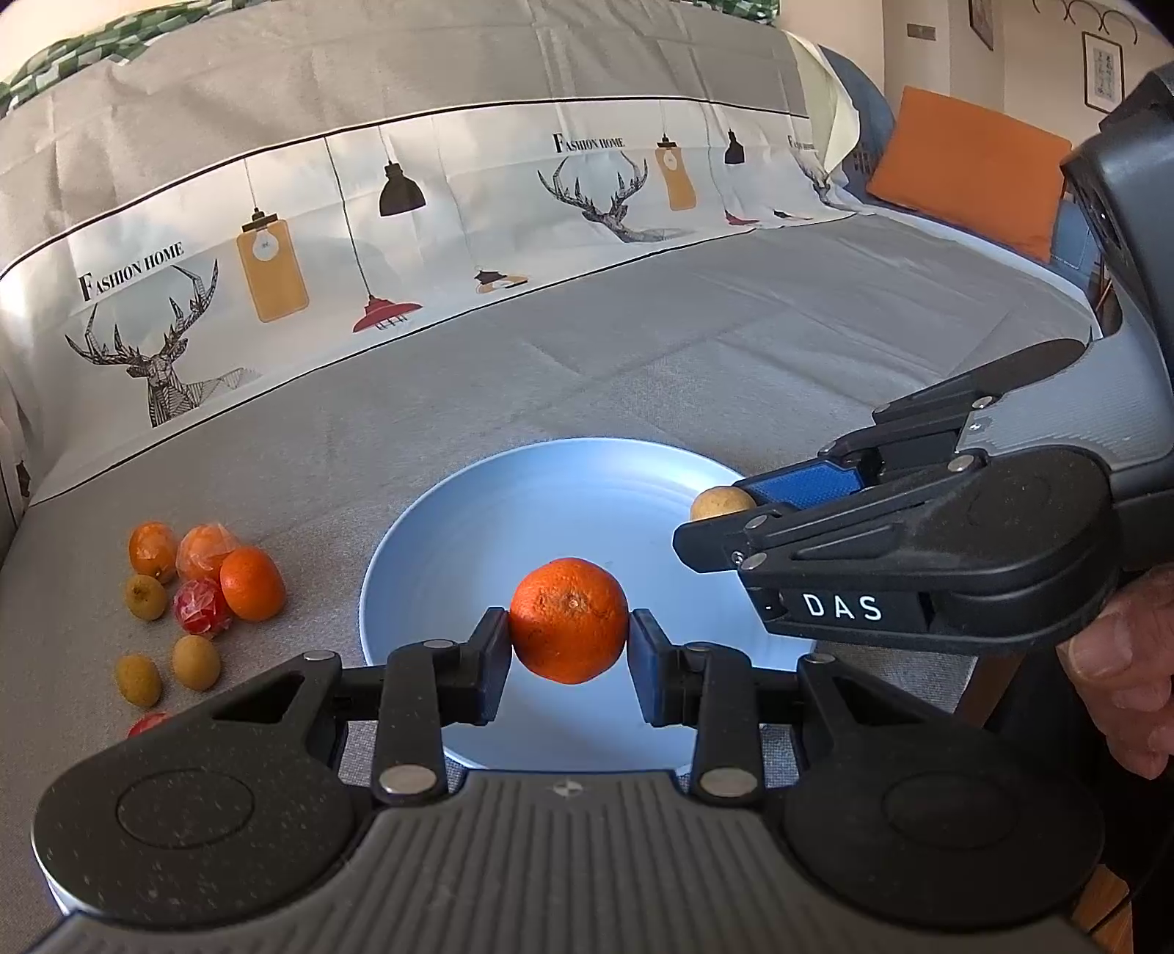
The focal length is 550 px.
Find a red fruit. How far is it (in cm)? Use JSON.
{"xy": [202, 610], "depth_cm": 22.2}
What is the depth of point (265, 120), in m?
0.424
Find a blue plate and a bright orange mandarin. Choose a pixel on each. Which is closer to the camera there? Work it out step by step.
Blue plate: pixel (609, 501), depth ≈ 29.2 cm
Bright orange mandarin: pixel (569, 610), depth ≈ 14.3 cm
Compare the depths: 14.3 < 29.2
Closer: bright orange mandarin
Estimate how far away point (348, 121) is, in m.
0.479
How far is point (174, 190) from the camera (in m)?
0.394
